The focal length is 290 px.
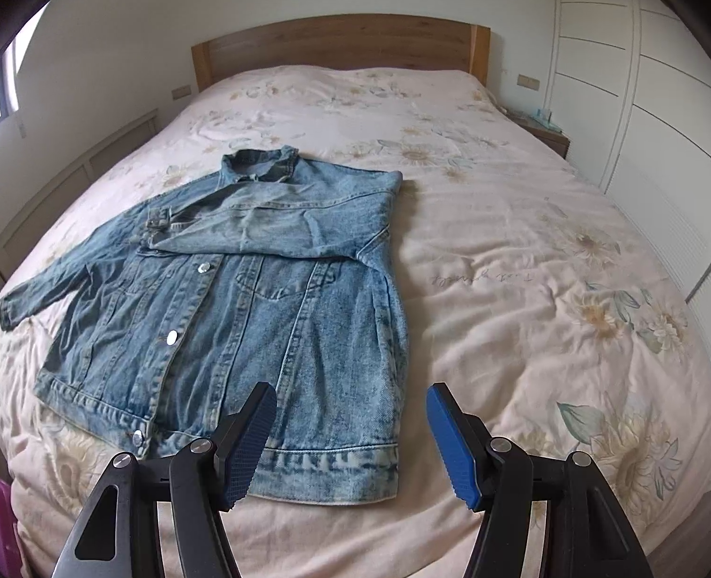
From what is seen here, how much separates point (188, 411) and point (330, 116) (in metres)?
0.886

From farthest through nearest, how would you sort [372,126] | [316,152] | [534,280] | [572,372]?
[372,126] > [316,152] > [534,280] > [572,372]

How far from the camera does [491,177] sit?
495 millimetres

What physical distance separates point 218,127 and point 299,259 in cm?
90.7

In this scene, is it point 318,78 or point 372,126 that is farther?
point 318,78

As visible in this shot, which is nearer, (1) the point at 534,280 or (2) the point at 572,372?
(2) the point at 572,372

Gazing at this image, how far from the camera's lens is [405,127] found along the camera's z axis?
0.715 metres

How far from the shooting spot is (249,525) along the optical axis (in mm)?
155

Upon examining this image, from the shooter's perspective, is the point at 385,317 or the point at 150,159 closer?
the point at 385,317

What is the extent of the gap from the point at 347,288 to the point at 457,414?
0.737 feet

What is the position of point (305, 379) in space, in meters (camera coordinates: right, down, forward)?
(-0.042, 0.077, 0.238)

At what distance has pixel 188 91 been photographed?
4.850ft

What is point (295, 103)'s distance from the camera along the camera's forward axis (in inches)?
38.84

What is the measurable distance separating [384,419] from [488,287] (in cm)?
20.0

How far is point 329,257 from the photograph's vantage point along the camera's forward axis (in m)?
0.348

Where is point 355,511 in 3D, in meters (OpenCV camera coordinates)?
(0.000, 0.162, 0.168)

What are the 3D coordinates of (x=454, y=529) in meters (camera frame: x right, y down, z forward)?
(0.073, 0.172, 0.148)

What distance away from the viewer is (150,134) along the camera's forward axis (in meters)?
1.580

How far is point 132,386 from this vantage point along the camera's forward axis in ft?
0.721

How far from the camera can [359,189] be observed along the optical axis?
419mm

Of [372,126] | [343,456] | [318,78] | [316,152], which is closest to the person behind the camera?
[343,456]

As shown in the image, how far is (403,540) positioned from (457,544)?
0.042 metres

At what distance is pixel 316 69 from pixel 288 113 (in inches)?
24.53
